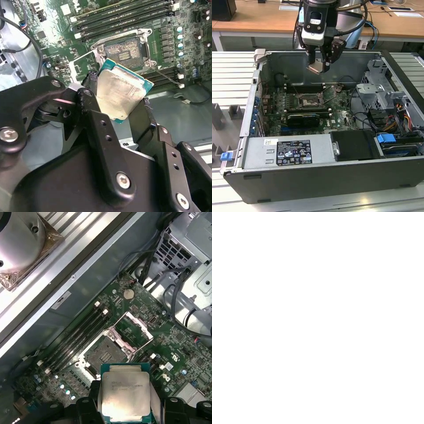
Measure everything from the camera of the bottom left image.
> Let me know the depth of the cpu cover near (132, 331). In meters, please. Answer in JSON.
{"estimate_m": 0.324}
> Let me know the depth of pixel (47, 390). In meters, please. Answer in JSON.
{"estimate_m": 0.326}
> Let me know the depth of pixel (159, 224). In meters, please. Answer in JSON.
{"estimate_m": 0.275}
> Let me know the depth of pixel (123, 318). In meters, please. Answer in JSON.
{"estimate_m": 0.327}
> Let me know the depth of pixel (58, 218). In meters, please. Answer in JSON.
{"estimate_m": 0.381}
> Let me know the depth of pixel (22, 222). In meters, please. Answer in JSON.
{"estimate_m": 0.310}
